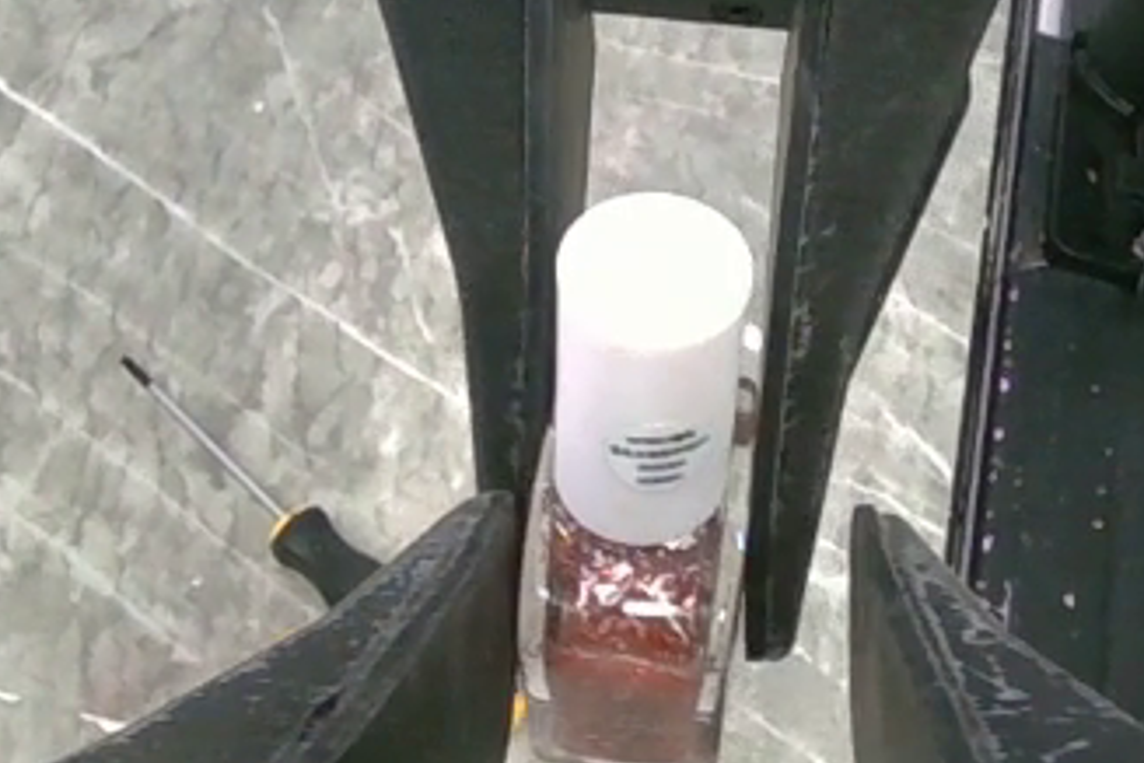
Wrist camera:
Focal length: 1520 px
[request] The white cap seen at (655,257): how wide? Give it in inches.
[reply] 0.6 inches.
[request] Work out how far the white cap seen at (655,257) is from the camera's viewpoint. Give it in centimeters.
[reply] 11.9 centimeters.
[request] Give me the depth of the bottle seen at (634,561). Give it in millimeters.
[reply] 137 millimeters.
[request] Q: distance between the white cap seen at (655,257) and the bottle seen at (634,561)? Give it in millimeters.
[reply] 32 millimeters.
